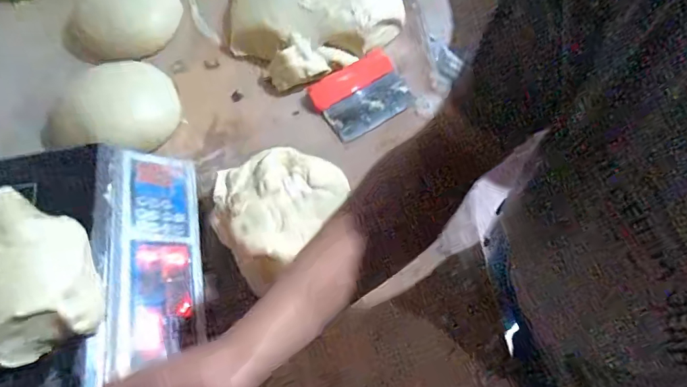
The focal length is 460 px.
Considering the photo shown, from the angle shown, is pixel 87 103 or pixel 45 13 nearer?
pixel 87 103

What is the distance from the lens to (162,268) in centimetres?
56.8

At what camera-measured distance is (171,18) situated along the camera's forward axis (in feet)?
2.700

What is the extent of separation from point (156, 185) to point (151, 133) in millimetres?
135

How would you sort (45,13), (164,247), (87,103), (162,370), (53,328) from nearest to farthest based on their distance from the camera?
(162,370) → (53,328) → (164,247) → (87,103) → (45,13)

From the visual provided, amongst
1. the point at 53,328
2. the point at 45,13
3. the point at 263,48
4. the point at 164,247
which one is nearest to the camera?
the point at 53,328

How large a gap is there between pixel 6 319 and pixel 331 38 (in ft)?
1.785

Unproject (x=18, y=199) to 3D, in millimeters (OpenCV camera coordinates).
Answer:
(-346, 6, 494)

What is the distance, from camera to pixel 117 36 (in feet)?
2.708

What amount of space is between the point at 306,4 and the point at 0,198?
482mm

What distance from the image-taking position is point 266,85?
0.756 m

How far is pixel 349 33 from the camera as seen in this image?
720mm

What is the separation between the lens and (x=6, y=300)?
0.429m

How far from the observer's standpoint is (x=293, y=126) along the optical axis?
71.4cm

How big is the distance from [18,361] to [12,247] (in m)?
0.111

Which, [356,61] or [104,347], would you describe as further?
[356,61]

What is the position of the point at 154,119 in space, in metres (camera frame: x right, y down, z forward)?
(-0.285, -0.112, 0.702)

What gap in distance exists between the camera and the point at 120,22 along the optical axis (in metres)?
0.813

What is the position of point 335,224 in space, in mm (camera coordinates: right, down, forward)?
(-6, 24, 352)

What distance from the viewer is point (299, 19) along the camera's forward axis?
0.729m

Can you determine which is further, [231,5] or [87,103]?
[231,5]

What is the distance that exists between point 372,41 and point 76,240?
0.505 meters

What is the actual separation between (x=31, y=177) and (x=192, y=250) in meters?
0.204
